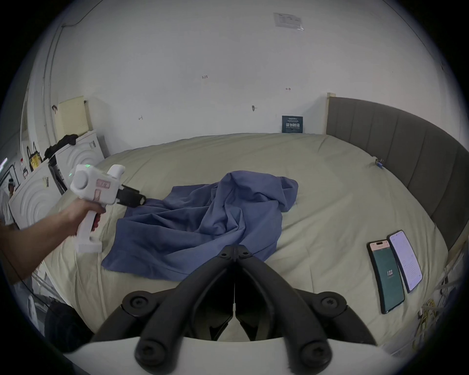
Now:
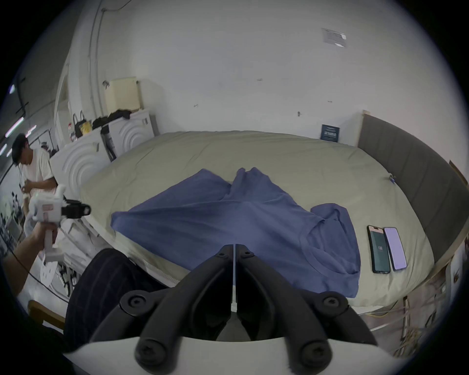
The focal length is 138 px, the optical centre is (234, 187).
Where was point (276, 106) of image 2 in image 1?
[226, 103]
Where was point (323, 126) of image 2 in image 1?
[283, 117]
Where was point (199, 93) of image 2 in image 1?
[142, 103]
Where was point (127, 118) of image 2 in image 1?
[73, 144]
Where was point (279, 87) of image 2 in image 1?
[227, 82]
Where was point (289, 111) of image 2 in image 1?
[241, 107]
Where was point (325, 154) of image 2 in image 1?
[289, 148]
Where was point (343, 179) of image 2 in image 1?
[319, 177]
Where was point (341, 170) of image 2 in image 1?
[314, 165]
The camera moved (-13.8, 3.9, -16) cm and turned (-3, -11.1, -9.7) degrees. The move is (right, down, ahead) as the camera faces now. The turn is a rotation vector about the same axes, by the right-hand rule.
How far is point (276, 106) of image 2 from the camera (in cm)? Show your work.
Match in image 1: (226, 103)
Lens distortion: too large to triangulate
Depth ≈ 101.8 cm
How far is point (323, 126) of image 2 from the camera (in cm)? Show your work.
Match in image 1: (283, 117)
Lens distortion: too large to triangulate
Depth ≈ 97.2 cm
